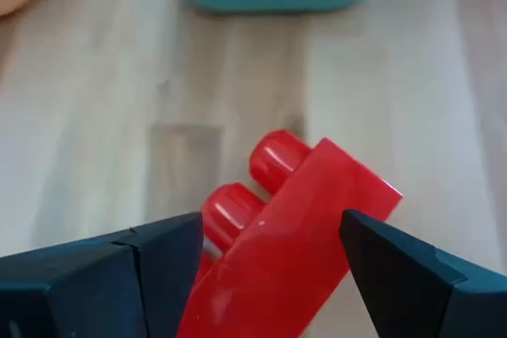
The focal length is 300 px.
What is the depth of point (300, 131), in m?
0.159
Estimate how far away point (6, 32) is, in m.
0.188
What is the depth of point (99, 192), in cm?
15.4
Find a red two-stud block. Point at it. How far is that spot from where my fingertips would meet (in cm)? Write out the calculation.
Where the fingertips would meet: pixel (271, 224), depth: about 11.0 cm
Red two-stud block: pixel (260, 294), depth: about 11.0 cm
Ahead = object depth - fingertip depth = 11.0 - 11.0 = 0.0 cm
Right of the fingertips: about -0.4 cm
Down from the fingertips: about 2.5 cm
Total distance = sqrt(ahead^2 + right^2 + down^2) = sqrt(0.0^2 + (-0.4)^2 + 2.5^2) = 2.5 cm
